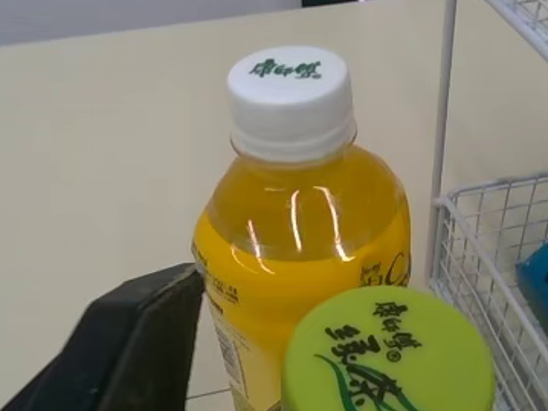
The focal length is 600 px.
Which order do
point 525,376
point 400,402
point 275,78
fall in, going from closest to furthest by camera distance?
point 400,402
point 275,78
point 525,376

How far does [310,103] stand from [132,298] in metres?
0.067

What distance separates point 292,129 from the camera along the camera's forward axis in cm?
13.5

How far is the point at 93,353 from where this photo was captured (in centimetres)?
7.1

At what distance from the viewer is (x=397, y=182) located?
0.539 ft

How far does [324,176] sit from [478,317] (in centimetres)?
14.3

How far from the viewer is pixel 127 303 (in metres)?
0.080

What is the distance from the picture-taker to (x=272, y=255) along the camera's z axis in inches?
5.78

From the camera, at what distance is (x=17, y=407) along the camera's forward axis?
0.217 ft

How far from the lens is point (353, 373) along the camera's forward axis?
0.074m

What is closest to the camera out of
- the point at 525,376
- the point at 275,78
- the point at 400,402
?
the point at 400,402

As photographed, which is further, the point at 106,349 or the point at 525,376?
the point at 525,376

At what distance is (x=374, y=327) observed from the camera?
0.260 feet

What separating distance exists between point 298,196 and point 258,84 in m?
0.028

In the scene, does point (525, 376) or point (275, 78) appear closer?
point (275, 78)

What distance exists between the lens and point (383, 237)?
15.0 cm

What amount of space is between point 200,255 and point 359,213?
0.142 feet

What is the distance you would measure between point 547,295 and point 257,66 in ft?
0.527

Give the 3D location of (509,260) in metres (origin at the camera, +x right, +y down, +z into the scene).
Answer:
(0.114, 0.027, 0.280)

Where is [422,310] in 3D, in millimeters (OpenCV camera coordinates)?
(21, 15, 81)

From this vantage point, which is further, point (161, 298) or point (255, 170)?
point (255, 170)

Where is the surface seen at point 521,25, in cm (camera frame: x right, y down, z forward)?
(6.9, -5.0, 16.1)

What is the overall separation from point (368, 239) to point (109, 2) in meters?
0.623
